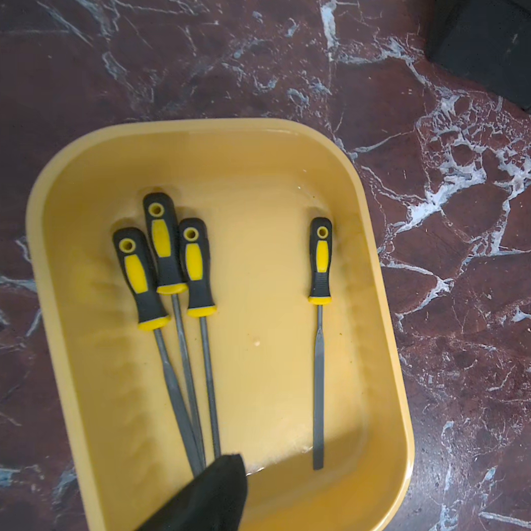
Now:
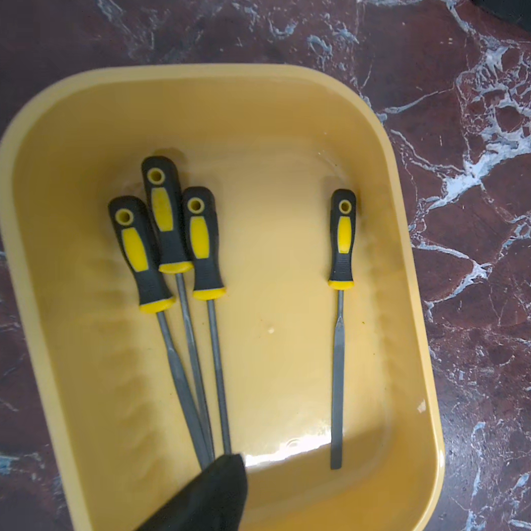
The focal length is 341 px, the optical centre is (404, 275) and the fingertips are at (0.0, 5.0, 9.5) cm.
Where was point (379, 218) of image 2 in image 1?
[352, 241]
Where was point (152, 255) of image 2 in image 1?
[151, 278]
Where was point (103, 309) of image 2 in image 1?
[106, 327]
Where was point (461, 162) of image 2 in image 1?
[423, 192]
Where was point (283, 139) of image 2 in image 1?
[268, 176]
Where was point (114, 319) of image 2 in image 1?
[115, 336]
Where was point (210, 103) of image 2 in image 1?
[206, 149]
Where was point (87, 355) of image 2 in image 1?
[94, 369]
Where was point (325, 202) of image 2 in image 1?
[305, 228]
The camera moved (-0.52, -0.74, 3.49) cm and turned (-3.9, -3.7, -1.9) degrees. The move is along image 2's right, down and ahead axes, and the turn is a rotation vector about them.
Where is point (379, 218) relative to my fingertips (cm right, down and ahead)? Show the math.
Same point in image 1: (352, 241)
Lens distortion: small
Corrected for the turn = (352, 241) rotated by (3.9, 3.7, 1.9) degrees = (376, 216)
Shift in x = 376 - 379 = -3 px, too small to triangulate
Depth by eye ≈ 20.7 cm
Right of the camera ≈ -1.5 cm
Down from the camera ≈ -3.3 cm
From the fingertips = (right, down, depth) - fingertips = (-1.5, -3.3, 20.7) - (0.0, 5.0, 9.5) = (-1.5, -8.3, 11.2) cm
Is that point where the fingertips would close? no
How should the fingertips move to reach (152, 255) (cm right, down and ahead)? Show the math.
Same point in image 1: (151, 278)
Lens distortion: small
Corrected for the turn = (151, 278) rotated by (3.9, 3.7, 1.9) degrees = (183, 247)
Shift in x = 183 - 152 = 31 px
Pixels from centre = 183 - 404 = -221 px
Depth = (focal length × move right - pixels from centre × move ahead) / shift = (341 × (-0.52) - (-221) × 3.49) / 31 = (-177.32 - (-771.29)) / 31 = 593.97 / 31 = 19.2 cm
Right of the camera ≈ -14.3 cm
Down from the camera ≈ -1.0 cm
From the fingertips = (right, down, depth) - fingertips = (-14.3, -1.0, 19.2) - (0.0, 5.0, 9.5) = (-14.3, -6.0, 9.7) cm
Is that point where the fingertips would close? no
